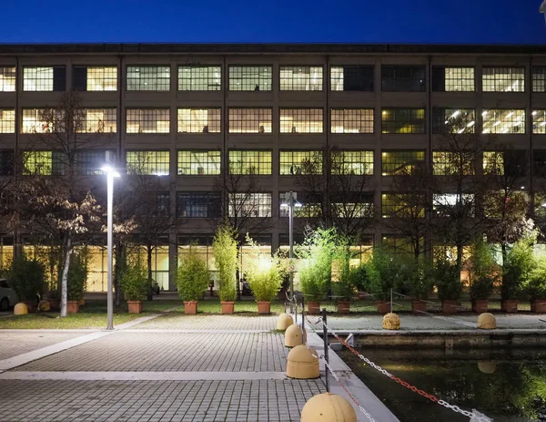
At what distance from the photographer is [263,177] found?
50594 mm

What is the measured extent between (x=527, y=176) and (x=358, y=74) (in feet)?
55.2

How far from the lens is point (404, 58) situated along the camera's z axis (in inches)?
2076

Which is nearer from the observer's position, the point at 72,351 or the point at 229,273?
the point at 72,351

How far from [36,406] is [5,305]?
24480mm

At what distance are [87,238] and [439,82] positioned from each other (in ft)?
121

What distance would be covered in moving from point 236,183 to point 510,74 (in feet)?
90.7

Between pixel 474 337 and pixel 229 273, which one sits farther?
pixel 229 273

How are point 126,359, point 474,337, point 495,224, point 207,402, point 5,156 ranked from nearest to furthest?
point 207,402 → point 126,359 → point 474,337 → point 495,224 → point 5,156

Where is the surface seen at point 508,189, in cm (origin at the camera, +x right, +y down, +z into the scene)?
(1402, -130, 3491)

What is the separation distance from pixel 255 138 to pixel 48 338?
114 feet

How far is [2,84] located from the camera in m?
52.5

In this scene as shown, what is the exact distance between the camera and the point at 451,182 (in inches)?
1430

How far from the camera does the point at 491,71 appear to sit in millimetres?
52938

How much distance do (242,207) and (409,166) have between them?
14796mm

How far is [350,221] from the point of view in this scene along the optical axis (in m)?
40.7

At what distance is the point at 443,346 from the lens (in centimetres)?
1988

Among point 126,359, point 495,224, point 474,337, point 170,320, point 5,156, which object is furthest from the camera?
point 5,156

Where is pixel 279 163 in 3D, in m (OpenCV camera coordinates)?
(0.60, -4.13, 51.16)

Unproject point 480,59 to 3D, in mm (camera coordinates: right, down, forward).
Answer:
(18684, -13633, 52844)

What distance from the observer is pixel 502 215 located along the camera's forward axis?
32.9 metres

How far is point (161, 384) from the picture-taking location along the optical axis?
11.4 meters

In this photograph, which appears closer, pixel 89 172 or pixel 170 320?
pixel 170 320
